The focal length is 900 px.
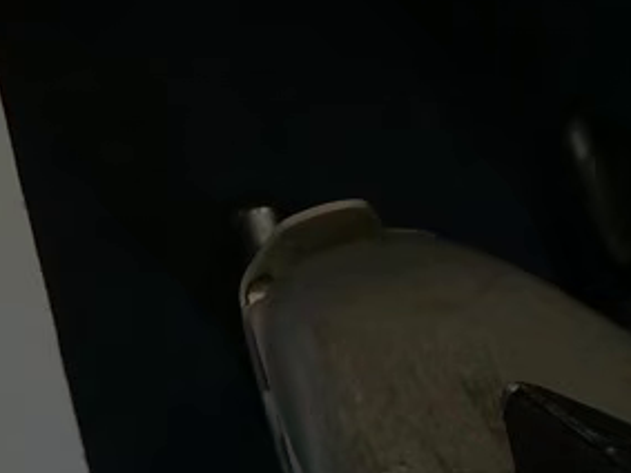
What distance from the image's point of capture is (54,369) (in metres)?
0.61

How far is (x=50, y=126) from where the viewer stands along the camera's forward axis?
0.61 m

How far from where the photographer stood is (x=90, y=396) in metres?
0.63

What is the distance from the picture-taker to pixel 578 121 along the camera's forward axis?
69.8cm

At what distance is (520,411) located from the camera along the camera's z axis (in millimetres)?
112

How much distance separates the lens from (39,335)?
0.61 metres

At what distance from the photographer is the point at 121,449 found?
64.0 centimetres
